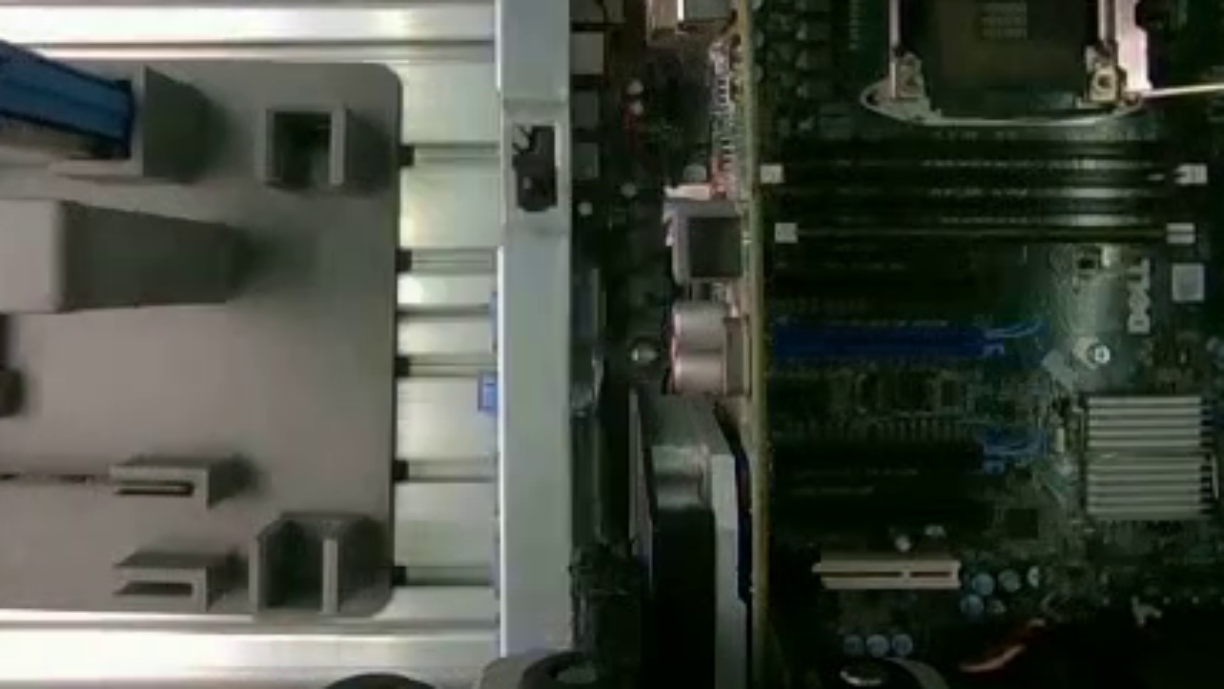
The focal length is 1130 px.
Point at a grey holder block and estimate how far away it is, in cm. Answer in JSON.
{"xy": [30, 253], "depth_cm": 28.1}
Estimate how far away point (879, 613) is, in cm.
40.3
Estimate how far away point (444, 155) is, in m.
0.43
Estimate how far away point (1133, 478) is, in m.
0.40
